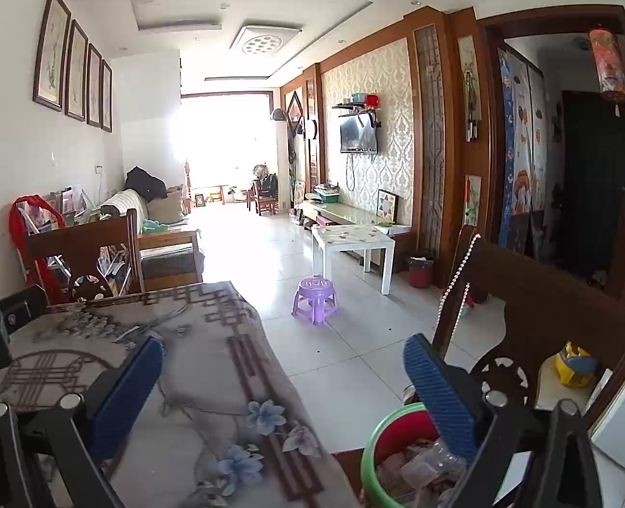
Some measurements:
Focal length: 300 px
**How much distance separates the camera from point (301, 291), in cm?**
192.1cm

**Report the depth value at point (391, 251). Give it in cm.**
212.9cm

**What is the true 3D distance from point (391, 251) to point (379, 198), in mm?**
1019mm

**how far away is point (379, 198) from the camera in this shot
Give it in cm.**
297.8cm

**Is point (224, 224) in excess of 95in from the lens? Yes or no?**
yes

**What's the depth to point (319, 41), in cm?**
274.7cm

